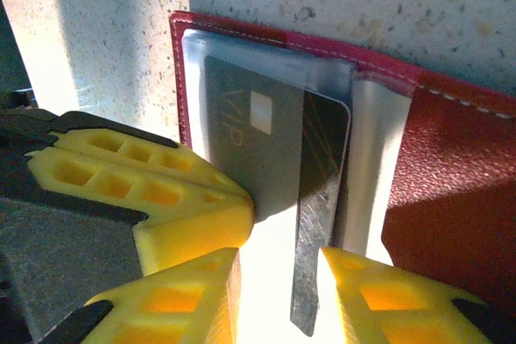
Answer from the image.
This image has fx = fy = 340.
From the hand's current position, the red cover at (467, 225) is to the right.
